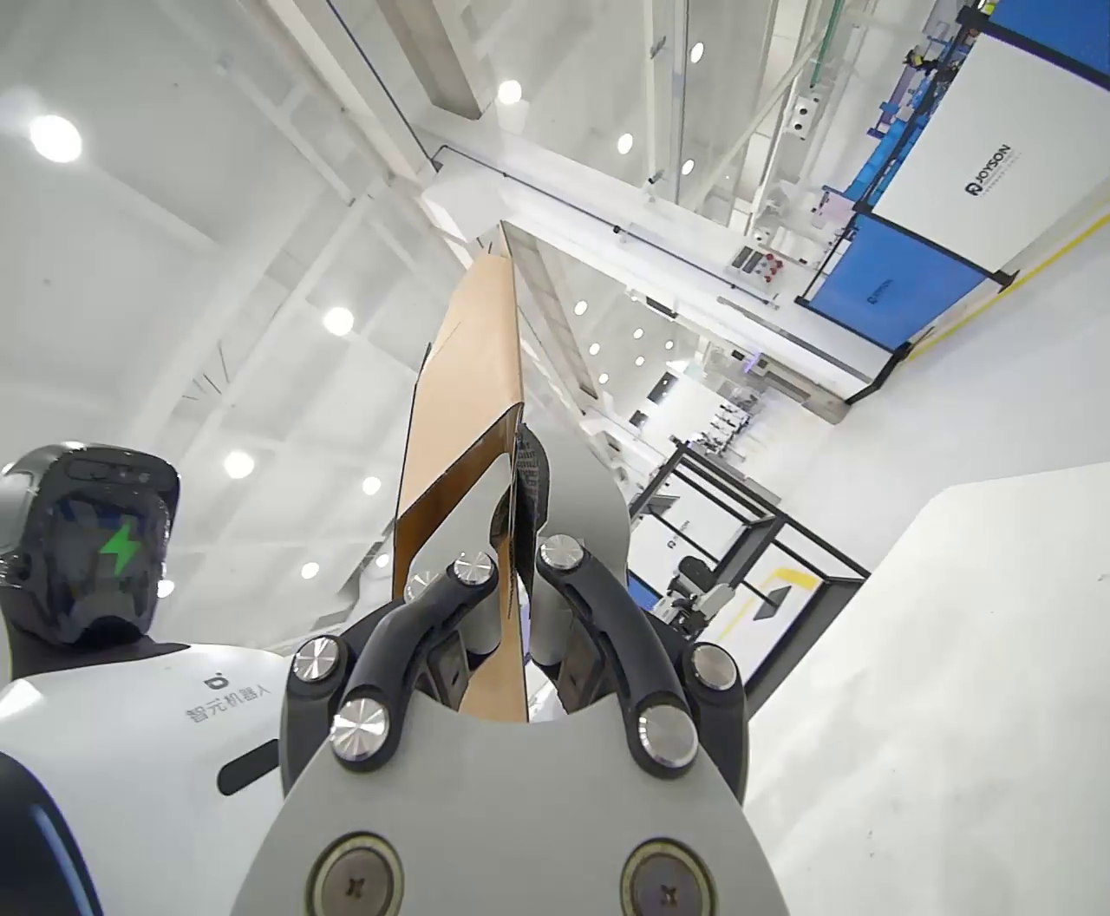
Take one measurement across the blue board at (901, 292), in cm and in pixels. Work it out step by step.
Physical size ≈ 90.9 cm
Edge pixels: (840, 261), (941, 313)
Size in pixels = √((941 - 840)² + (313 - 261)²) = 114 px
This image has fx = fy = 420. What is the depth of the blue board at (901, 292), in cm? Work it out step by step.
Depth = focal length · physical size / size in pixels = 420 · 90.9 / 114 = 334.9 cm
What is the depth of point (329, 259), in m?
3.40
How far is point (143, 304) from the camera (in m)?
2.73
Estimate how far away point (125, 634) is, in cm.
43.2
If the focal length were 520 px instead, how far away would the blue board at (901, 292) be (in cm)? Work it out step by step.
Depth = focal length · physical size / size in pixels = 520 · 90.9 / 114 = 414.6 cm
